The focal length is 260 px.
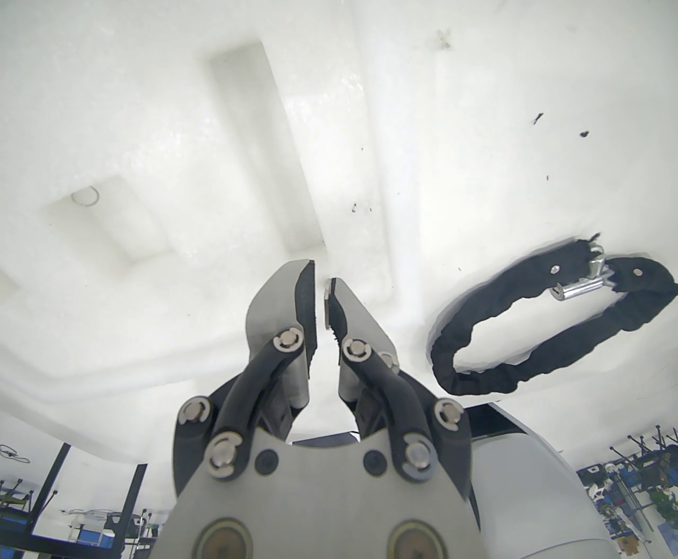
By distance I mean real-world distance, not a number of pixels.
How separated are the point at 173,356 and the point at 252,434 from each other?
19.6 cm

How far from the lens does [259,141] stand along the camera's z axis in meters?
0.129

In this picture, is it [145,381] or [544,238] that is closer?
[544,238]

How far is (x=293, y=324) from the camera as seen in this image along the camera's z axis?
0.101 m

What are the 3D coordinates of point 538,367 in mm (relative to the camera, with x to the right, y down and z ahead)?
(236, 92, 267)

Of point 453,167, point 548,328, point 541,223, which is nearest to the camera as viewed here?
point 453,167

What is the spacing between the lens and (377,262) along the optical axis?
178 mm

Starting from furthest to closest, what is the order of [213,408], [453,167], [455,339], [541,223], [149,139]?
1. [455,339]
2. [541,223]
3. [453,167]
4. [149,139]
5. [213,408]

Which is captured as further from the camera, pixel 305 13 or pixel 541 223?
pixel 541 223

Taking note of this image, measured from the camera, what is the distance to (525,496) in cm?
37.6

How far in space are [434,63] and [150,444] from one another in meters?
0.516

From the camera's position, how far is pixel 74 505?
2.980 metres

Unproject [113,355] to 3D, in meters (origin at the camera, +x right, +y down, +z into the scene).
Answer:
(-0.189, 0.064, 0.218)

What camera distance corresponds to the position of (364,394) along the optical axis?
8.1 centimetres

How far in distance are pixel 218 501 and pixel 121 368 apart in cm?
24.3

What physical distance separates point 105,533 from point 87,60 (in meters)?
4.786

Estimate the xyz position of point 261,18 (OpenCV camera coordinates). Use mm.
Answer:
(-26, -110, 97)

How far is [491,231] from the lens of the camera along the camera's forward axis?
0.172 meters

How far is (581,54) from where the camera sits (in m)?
0.109

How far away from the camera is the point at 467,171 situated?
145 millimetres

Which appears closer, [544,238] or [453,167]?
[453,167]

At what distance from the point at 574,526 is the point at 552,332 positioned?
1.116 ft

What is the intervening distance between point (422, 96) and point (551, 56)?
67mm
